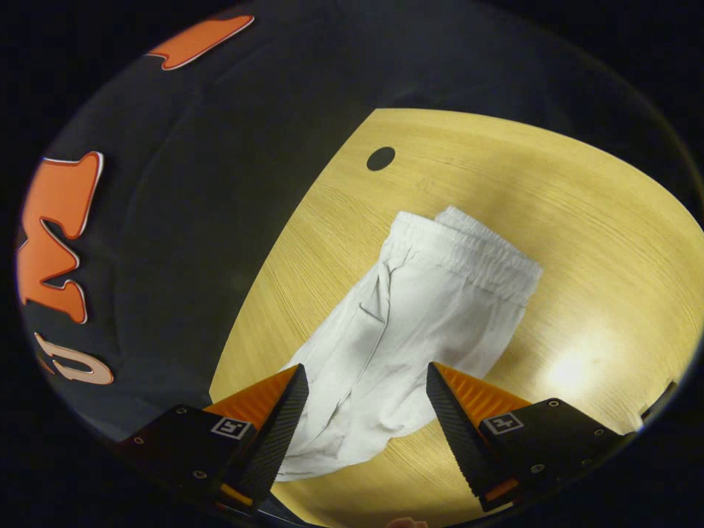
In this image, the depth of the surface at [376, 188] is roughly 34.8 cm.
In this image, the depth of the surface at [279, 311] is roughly 42.1 cm.
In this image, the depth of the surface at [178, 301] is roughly 42.5 cm.
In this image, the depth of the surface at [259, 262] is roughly 51.1 cm.
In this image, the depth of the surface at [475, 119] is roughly 26.2 cm.
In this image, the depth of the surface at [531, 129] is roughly 19.8 cm.
